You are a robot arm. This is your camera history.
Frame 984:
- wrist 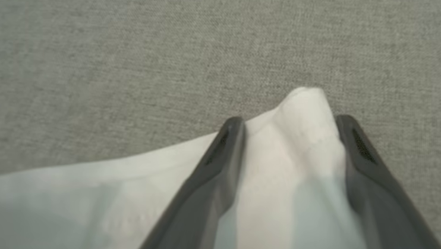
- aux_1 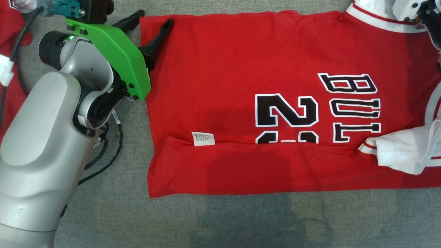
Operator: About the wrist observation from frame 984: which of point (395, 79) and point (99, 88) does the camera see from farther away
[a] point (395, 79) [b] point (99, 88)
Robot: [b]
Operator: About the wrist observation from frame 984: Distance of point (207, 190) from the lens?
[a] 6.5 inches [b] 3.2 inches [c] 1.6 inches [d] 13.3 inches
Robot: [b]
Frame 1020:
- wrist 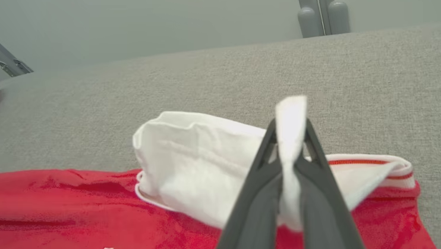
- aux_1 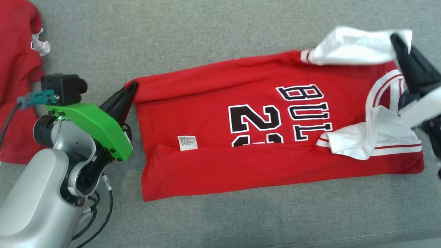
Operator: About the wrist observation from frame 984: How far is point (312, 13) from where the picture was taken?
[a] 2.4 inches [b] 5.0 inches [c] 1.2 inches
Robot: [b]
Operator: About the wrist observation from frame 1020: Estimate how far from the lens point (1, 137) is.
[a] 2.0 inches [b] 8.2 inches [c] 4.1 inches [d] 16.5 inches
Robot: [d]
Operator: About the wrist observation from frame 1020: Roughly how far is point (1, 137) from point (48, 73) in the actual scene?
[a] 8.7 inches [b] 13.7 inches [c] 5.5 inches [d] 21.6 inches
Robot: [c]
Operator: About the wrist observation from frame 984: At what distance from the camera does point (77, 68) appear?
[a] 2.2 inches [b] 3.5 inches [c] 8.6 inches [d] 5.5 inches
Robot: [d]
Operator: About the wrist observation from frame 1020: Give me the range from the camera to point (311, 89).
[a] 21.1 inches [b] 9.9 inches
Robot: [b]
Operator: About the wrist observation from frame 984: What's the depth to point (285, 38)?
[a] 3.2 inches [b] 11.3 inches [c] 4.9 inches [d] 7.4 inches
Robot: [c]
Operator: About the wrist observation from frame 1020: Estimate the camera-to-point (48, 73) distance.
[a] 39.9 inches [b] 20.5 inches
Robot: [b]
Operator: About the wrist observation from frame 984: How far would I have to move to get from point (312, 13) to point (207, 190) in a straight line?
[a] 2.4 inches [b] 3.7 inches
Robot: [b]
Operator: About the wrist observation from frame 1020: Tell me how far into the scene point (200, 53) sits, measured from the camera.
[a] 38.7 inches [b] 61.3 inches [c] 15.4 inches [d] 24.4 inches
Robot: [c]
